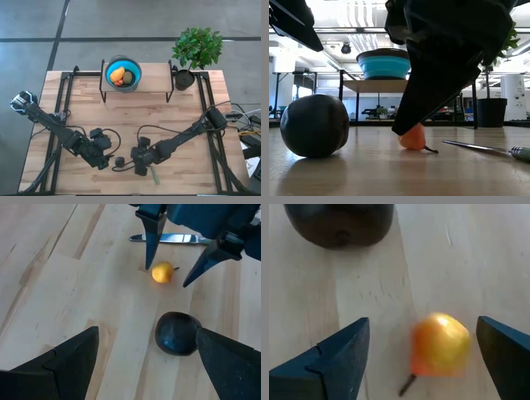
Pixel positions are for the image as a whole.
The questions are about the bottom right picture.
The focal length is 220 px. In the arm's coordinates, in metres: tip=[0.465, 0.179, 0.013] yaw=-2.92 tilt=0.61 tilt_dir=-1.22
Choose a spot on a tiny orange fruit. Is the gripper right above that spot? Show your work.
Tiny orange fruit: at (440, 344)
Spot straight below the gripper: (429, 329)
Offset right in the picture ≈ 0.006 m
Offset up in the picture ≈ -0.007 m
Picture right, in the arm's axes = (cos(yaw), sin(yaw)) = (cos(-2.92), sin(-2.92)) = (-0.976, -0.220)
Picture up, in the arm's axes = (-sin(yaw), cos(yaw)) = (0.220, -0.976)
Move = offset right × picture right + offset up × picture up = 0.006 × (-0.976, -0.220) + (-0.007) × (0.220, -0.976) = (-0.007, 0.006) m
Target = tip + move = (0.465, 0.179) + (-0.007, 0.006) = (0.458, 0.185) m
Length of the move = √((-0.007)² + 0.006²) = 0.009 m
Lined up (within 0.02 m)? 0.009 < 0.02, so yes
